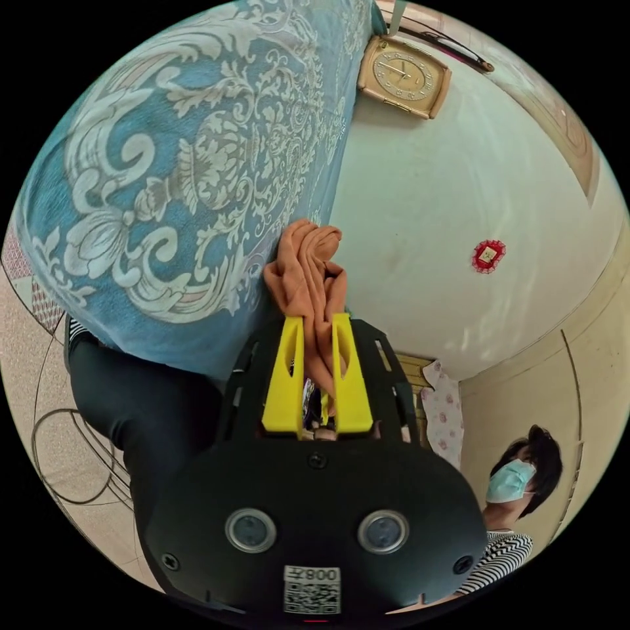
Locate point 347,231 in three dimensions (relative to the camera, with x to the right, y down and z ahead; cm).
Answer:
(21.4, -60.7, 118.2)

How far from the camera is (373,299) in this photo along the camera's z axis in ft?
5.549

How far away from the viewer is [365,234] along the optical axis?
3.848ft

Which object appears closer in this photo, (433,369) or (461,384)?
(433,369)

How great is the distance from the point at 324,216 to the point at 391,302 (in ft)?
3.604

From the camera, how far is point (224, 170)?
10.9 centimetres

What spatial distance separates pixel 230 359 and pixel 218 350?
3.6cm

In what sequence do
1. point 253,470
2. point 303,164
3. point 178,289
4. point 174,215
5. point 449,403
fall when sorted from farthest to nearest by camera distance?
point 449,403 → point 303,164 → point 178,289 → point 174,215 → point 253,470

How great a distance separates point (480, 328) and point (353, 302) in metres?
1.577

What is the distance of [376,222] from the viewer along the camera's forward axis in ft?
3.555

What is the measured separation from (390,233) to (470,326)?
4.943ft

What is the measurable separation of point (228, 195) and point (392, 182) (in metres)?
1.112

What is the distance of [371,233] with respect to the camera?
45.52 inches

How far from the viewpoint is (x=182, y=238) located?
0.314 feet

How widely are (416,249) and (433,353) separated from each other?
1.740 m

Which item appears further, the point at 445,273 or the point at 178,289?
the point at 445,273

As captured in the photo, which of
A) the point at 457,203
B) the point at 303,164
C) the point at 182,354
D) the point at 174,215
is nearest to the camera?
the point at 174,215

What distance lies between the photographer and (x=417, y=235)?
3.516 ft

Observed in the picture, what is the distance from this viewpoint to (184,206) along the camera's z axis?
86mm

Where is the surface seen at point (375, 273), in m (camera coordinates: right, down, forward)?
(0.478, -0.373, 1.433)

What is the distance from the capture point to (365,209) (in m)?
1.023

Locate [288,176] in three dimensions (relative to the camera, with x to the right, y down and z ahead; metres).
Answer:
(-0.048, -0.243, 0.256)

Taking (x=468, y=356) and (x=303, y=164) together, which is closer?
(x=303, y=164)
